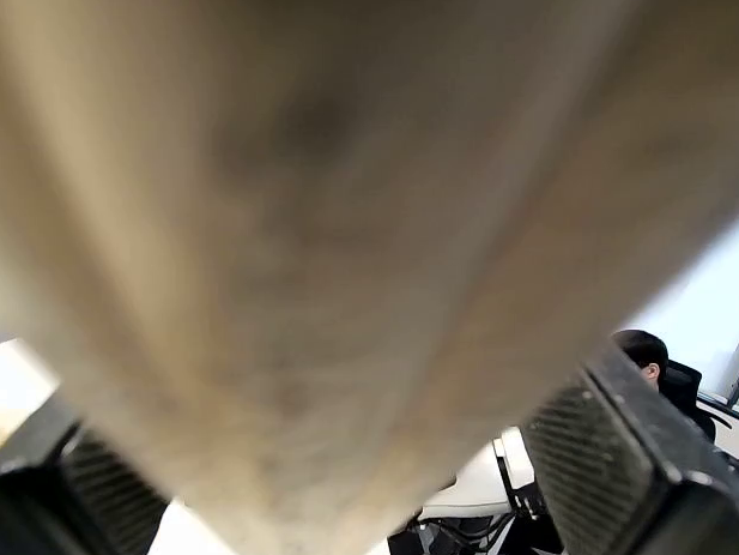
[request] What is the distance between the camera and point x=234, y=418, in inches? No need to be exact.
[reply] About 2 inches.
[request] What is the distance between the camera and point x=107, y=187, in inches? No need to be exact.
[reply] About 2 inches.
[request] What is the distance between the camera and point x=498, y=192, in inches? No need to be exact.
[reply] About 2 inches.
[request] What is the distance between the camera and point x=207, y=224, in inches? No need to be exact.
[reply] About 2 inches.
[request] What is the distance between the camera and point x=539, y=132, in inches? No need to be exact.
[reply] About 2 inches.
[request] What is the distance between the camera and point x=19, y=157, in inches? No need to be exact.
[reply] About 3 inches.
